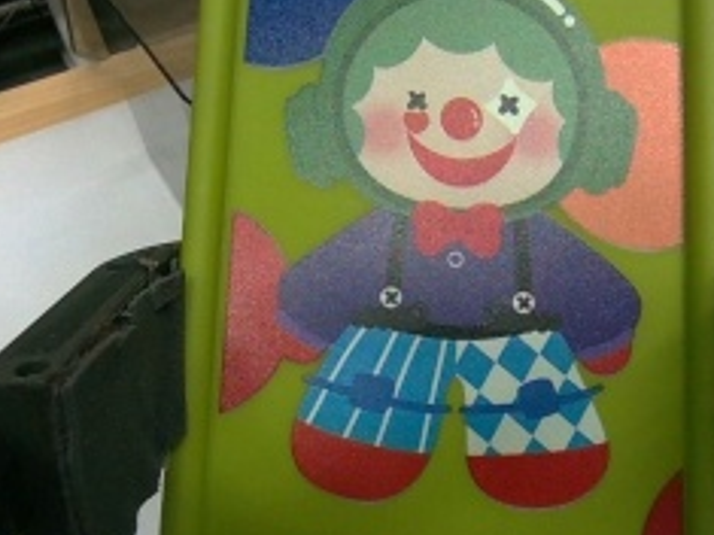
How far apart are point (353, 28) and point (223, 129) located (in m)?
0.023

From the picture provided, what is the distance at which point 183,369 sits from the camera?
3.52 inches

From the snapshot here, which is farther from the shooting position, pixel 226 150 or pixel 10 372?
pixel 226 150

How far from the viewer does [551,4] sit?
90mm

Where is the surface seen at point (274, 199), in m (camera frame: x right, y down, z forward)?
(-0.011, -0.009, 0.092)

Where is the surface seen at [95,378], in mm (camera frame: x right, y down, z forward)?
(-26, 11, 67)

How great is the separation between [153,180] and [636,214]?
0.276 m

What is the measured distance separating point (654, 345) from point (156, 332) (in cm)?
6.4

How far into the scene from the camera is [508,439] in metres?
0.087

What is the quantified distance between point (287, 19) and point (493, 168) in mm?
36

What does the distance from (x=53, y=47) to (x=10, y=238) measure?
159.7 centimetres

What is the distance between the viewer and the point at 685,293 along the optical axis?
84 mm

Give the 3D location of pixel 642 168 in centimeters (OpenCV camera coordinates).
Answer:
(3.8, -1.3, 8.6)

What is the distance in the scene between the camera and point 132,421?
0.248ft

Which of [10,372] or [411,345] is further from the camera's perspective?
[411,345]

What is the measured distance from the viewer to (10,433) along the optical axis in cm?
6.2

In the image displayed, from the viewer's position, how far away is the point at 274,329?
9.2 centimetres

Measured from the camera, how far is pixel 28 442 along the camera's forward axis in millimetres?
62

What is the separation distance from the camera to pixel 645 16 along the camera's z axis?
0.289ft

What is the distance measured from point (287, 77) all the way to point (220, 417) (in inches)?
1.90

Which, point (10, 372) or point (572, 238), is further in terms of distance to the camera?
point (572, 238)
